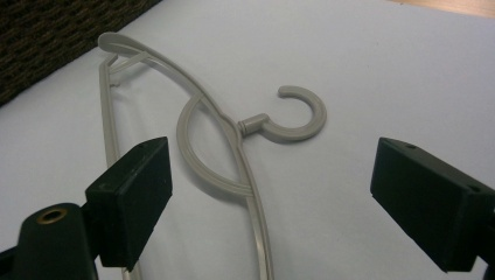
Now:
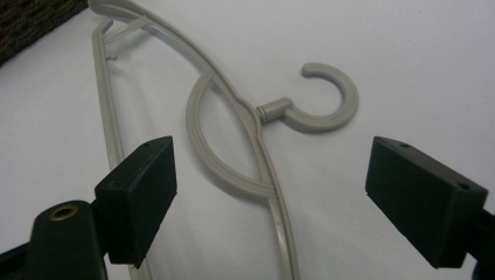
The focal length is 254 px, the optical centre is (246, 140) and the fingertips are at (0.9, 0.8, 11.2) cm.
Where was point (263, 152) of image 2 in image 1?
[242, 159]
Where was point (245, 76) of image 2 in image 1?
[229, 97]
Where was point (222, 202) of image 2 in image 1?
[206, 204]
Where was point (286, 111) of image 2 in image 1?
[263, 124]
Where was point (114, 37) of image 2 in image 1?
[118, 69]
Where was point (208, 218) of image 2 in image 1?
[193, 218]
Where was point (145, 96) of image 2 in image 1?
[142, 116]
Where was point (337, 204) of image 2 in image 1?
[309, 203]
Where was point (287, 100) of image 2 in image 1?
[264, 116]
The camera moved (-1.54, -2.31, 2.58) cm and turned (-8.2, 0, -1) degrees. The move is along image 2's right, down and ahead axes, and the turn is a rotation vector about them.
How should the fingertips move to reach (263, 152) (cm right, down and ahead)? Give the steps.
Match in image 1: (242, 159)
Lens distortion: small
With the camera's turn undone = (242, 159) rotated by (8.2, 0, 1) degrees = (242, 123)
Disparity in y = 123 - 152 = -29 px
Pixels from centre = 123 - 140 = -17 px
Depth = (focal length * move down - pixels from centre * move ahead) / disparity = (254 * (-2.31) - (-17) * 2.58) / (-29) = (-586.74 - (-43.86)) / (-29) = -542.88 / (-29) = 18.7 cm
Right of the camera = (x - centre x) * depth / focal length = (263 - 246) * 18.7 / 254 = 1.3 cm
Down from the camera = (y - centre y) * depth / focal length = (152 - 140) * 18.7 / 254 = 0.9 cm
From the fingertips = (right, down, depth) - fingertips = (1.3, 0.9, 18.7) - (0.9, 0.8, 11.2) = (0.4, 0.1, 7.5) cm
Between the fingers? no
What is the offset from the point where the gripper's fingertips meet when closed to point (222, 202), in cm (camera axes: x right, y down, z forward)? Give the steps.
Match in image 1: (206, 204)
Lens distortion: small
With the camera's turn undone = (206, 204) rotated by (8.2, 0, 1) degrees = (206, 166)
Disparity in y = 166 - 202 = -36 px
Pixels from centre = 166 - 140 = 26 px
Depth = (focal length * move down - pixels from centre * move ahead) / disparity = (254 * (-2.31) - 26 * 2.58) / (-36) = (-586.74 - 67.08) / (-36) = -653.82 / (-36) = 18.2 cm
Right of the camera = (x - centre x) * depth / focal length = (222 - 246) * 18.2 / 254 = -1.7 cm
Down from the camera = (y - centre y) * depth / focal length = (202 - 140) * 18.2 / 254 = 4.4 cm
From the fingertips = (right, down, depth) - fingertips = (-1.7, 4.4, 18.2) - (0.9, 0.8, 11.2) = (-2.6, 3.6, 7.0) cm
Between the fingers? no
